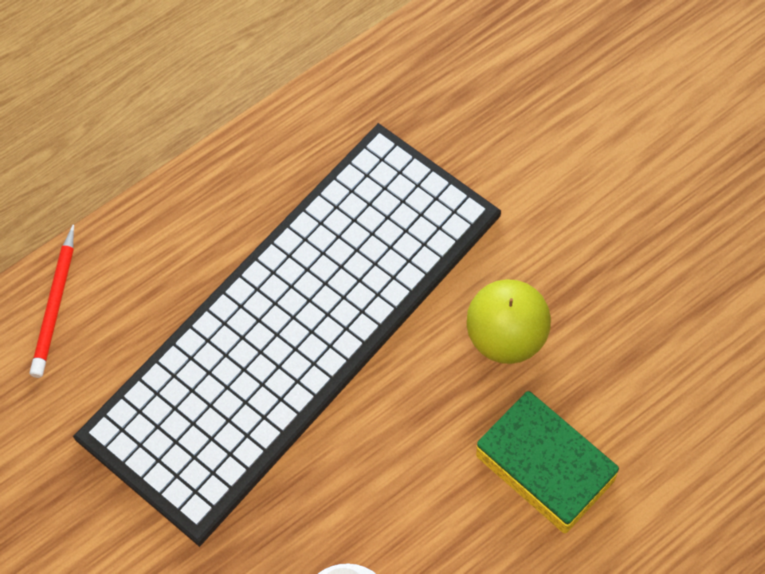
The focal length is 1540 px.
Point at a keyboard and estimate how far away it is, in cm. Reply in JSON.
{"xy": [286, 332], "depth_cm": 118.9}
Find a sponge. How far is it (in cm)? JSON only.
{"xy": [547, 461], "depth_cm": 112.6}
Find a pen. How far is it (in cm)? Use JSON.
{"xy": [52, 307], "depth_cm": 121.1}
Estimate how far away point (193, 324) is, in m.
1.198
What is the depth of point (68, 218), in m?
2.178
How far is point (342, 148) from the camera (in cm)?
127.9
